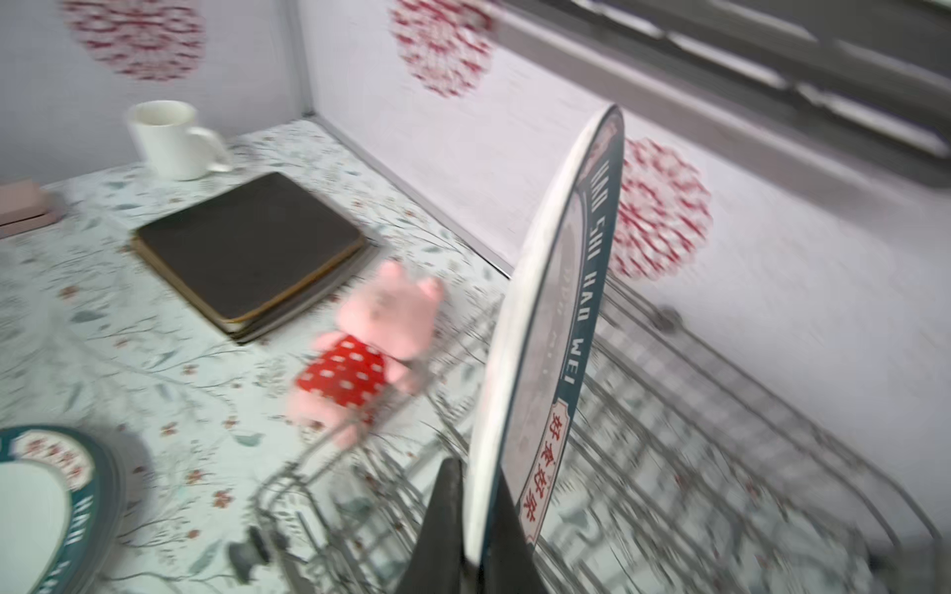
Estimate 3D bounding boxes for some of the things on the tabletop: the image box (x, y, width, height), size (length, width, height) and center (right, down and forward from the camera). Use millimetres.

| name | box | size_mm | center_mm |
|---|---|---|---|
| pink pig plush toy | [288, 260, 155, 187] | [190, 110, 87] | [-117, 58, 380] |

